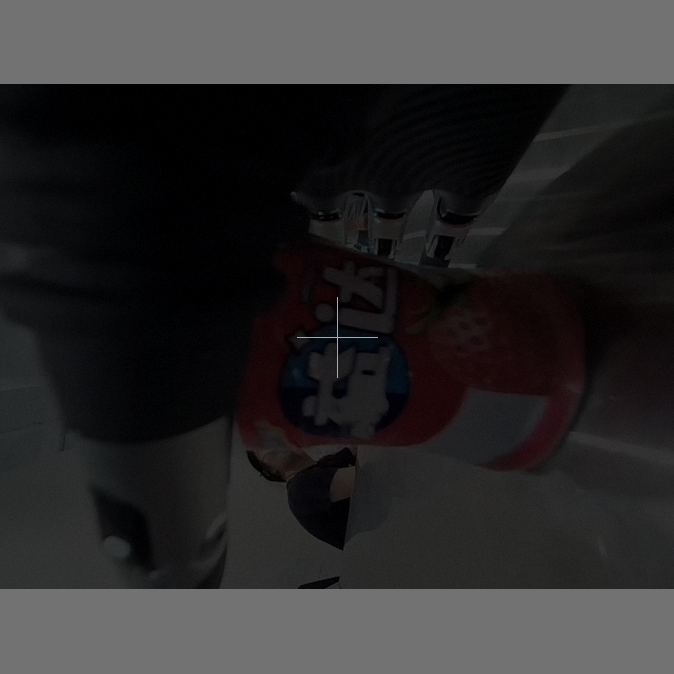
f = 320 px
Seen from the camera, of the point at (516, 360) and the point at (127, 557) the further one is the point at (516, 360).
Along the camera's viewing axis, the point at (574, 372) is 93 millimeters out.
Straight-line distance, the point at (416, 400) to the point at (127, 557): 76 millimeters.
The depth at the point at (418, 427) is 93 millimeters.
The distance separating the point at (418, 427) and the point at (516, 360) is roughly 34 millimeters.
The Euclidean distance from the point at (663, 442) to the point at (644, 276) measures 46 millimeters.
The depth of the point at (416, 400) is 91 millimeters.
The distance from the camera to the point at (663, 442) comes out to 82 millimeters.
